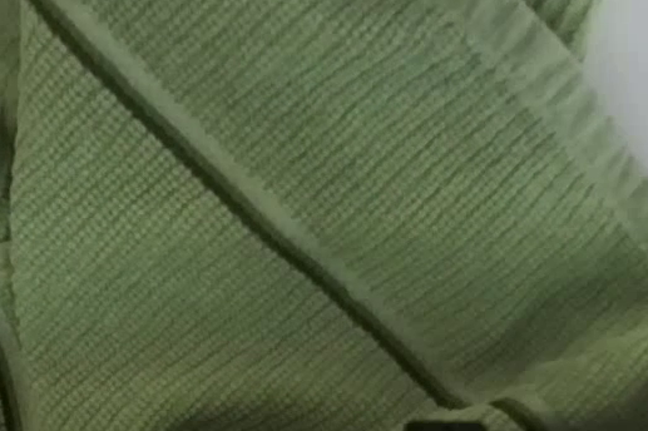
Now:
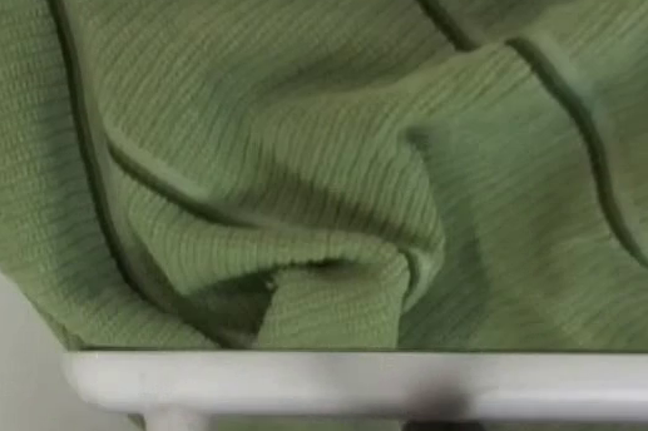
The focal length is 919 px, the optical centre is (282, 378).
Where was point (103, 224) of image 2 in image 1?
out of view
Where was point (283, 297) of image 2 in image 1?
out of view
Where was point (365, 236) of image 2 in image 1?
out of view
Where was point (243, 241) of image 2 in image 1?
out of view
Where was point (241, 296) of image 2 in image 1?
out of view
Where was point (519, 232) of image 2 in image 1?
out of view
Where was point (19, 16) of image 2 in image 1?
out of view
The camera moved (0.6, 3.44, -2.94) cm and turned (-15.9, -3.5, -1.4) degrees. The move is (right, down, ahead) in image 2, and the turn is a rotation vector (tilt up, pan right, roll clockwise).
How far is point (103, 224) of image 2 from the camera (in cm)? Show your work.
Match in image 1: out of view, so can't triangulate
Depth by eye ≈ 28.9 cm
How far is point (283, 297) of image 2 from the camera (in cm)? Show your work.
Match in image 1: out of view, so can't triangulate
Depth by eye ≈ 25.4 cm
